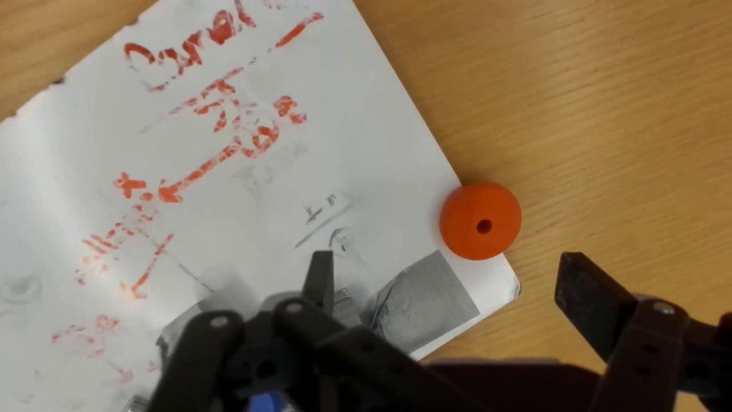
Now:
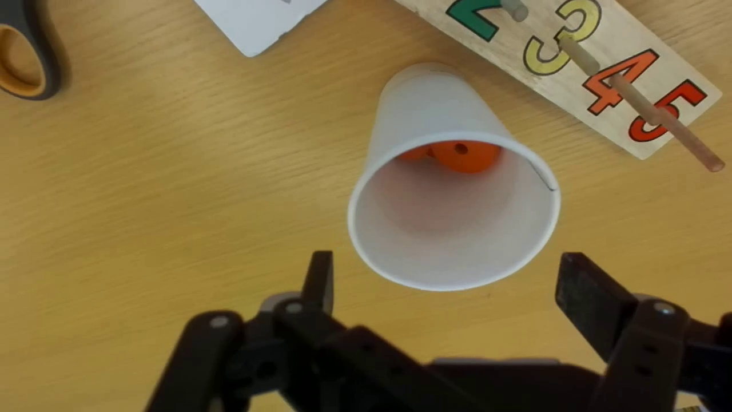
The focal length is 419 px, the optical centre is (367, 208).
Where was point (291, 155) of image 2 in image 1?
out of view
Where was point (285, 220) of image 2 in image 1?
out of view
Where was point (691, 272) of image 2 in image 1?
out of view
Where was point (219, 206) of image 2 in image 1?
out of view
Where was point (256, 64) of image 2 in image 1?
out of view
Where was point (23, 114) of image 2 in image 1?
out of view
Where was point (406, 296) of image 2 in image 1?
out of view
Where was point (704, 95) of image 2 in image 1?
out of view
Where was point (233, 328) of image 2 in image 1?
on the gripper
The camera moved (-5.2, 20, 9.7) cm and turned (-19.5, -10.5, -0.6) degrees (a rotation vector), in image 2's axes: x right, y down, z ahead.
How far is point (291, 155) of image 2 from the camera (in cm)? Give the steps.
In image 1: out of view, so can't triangulate
Depth by eye ≈ 28.1 cm
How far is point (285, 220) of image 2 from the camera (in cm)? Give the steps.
In image 1: out of view, so can't triangulate
Depth by eye ≈ 31.7 cm
